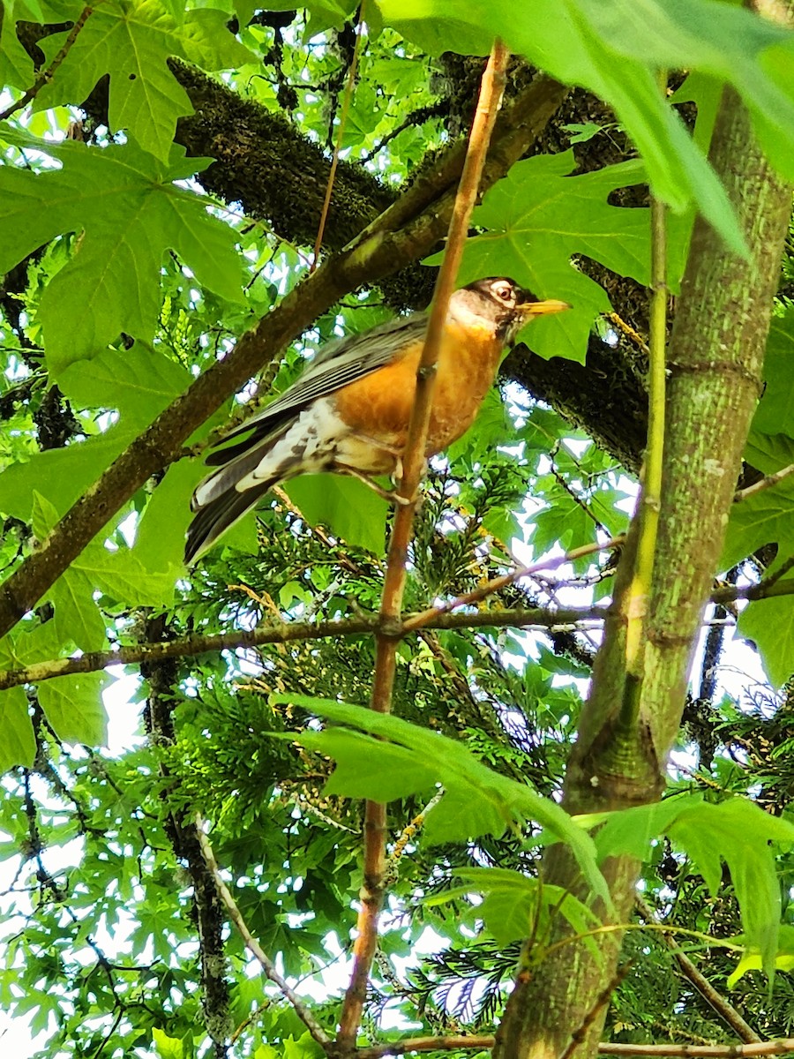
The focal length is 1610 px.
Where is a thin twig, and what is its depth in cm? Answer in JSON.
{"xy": [403, 529], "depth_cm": 97.9}
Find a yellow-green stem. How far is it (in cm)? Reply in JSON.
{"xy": [652, 467], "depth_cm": 90.8}
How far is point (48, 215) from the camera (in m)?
1.252
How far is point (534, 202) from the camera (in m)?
1.181
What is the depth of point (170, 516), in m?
1.340
